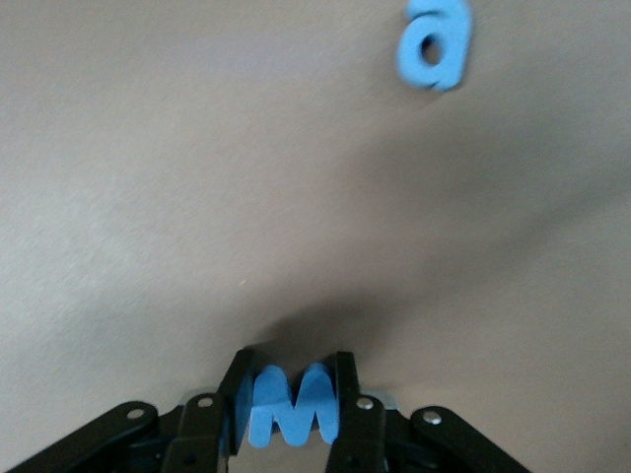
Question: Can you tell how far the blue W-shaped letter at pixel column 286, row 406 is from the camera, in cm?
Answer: 14.5

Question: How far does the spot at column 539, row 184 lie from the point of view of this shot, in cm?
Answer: 15.0

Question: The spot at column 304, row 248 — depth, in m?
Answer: 0.152

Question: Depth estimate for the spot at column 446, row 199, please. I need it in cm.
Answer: 15.1

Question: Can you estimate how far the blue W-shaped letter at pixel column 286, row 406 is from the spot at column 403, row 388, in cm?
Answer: 4.9

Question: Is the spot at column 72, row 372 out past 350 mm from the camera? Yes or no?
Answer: No.

